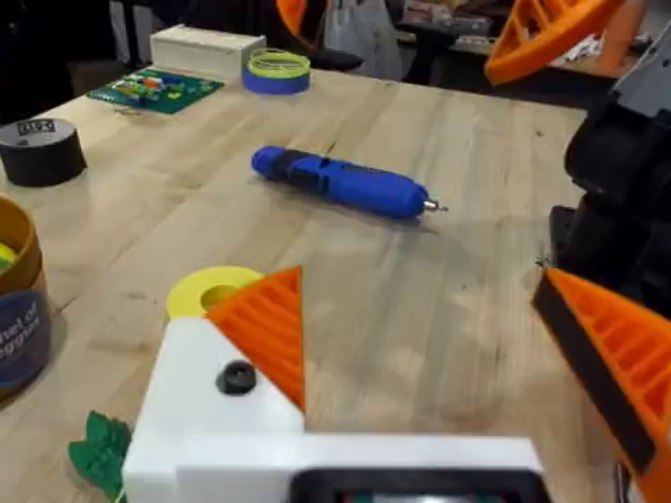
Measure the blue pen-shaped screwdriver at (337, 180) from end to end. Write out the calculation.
True span ≈ 22.9 cm
Edges: (252, 157), (446, 210)
Span in the image = √((446 - 252)² + (210 - 157)²) = 201 px
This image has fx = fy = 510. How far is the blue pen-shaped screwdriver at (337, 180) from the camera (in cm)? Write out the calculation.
Distance from the camera = focal length · true span / span in the image = 510 · 22.9 / 201 = 58.1 cm
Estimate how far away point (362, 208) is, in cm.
55.5
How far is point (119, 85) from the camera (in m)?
0.849
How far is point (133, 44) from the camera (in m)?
2.442
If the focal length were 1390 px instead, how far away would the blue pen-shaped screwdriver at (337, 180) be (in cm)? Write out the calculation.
Distance from the camera = focal length · true span / span in the image = 1390 · 22.9 / 201 = 158.4 cm
